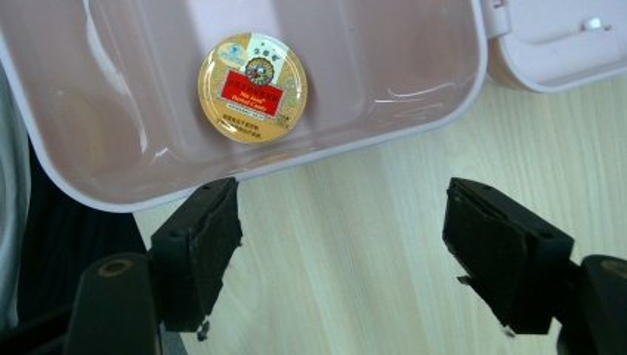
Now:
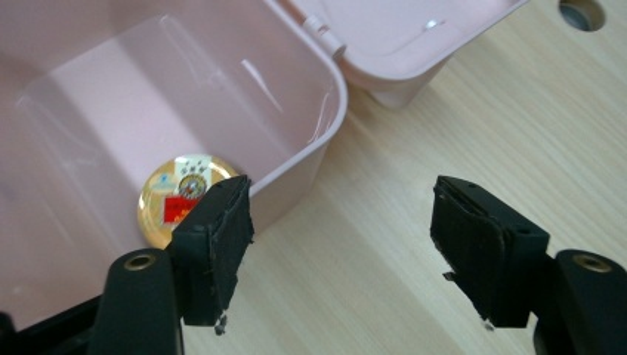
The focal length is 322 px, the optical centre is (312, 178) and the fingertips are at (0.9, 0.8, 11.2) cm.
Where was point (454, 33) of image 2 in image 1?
[611, 50]
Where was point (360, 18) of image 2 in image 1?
out of view
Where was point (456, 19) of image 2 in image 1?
[620, 32]
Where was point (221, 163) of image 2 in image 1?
[294, 59]
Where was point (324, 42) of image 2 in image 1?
[492, 19]
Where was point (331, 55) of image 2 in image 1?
[489, 37]
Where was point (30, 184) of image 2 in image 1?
out of view
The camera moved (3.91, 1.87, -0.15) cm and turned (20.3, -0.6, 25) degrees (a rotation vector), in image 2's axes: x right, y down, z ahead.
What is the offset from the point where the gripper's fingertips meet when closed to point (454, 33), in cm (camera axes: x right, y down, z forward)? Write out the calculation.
In image 1: (611, 50)
Lens distortion: small
Without the rotation = (611, 50) rotated by (-20.3, 0.6, -25) degrees = (529, 68)
Parallax in x = 529 - 454 = 75 px
Pixels from centre = 529 - 312 = 217 px
Depth = (focal length × move right - pixels from centre × move ahead) / parallax = (322 × 3.91 - 217 × (-0.15)) / 75 = (1259.02 - (-32.55)) / 75 = 1291.57 / 75 = 17.2 cm
Right of the camera = (x - centre x) × depth / focal length = (454 - 312) × 17.2 / 322 = 7.6 cm
Down from the camera = (y - centre y) × depth / focal length = (33 - 178) × 17.2 / 322 = -7.7 cm
Offset = (right, down, depth) - fingertips = (7.6, -7.7, 17.2) - (0.9, 0.8, 11.2) = (6.7, -8.5, 6.0) cm
Between the fingers? no
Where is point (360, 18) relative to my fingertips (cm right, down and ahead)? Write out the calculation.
In image 1: out of view, so can't triangulate
Estimated depth ≈ 18.3 cm
Right of the camera = (x - centre x) × depth / focal length = (360 - 312) × 18.3 / 322 = 2.7 cm
Down from the camera = (y - centre y) × depth / focal length = (18 - 178) × 18.3 / 322 = -9.1 cm
Offset = (right, down, depth) - fingertips = (2.7, -9.1, 18.3) - (0.9, 0.8, 11.2) = (1.8, -9.9, 7.1) cm
Between the fingers? no
